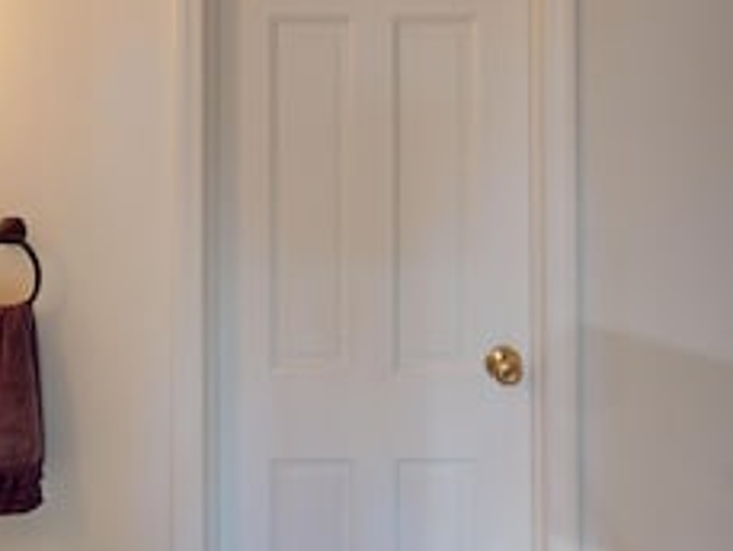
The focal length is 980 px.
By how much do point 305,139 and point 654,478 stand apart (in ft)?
3.42

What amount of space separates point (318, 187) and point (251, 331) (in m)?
0.35

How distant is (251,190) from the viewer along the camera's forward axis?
217cm

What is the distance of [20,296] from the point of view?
6.83 feet

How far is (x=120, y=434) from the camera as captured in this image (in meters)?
2.08

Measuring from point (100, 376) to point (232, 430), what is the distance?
1.01ft

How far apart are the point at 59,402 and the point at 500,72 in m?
1.18

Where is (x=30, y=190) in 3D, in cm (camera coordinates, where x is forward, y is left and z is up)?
(209, 71, 18)

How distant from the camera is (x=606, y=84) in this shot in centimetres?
207

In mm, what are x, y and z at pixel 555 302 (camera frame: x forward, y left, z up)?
(2051, -394, -58)

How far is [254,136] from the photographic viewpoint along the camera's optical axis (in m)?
2.17

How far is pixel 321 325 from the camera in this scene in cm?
218

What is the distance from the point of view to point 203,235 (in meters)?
2.08

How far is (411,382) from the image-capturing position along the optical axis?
7.12 feet

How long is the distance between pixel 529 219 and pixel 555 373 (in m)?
0.34

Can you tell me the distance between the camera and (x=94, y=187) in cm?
209

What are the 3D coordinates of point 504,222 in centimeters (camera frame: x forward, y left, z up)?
(216, -30, 12)

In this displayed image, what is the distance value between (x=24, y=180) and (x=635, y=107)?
1297 mm
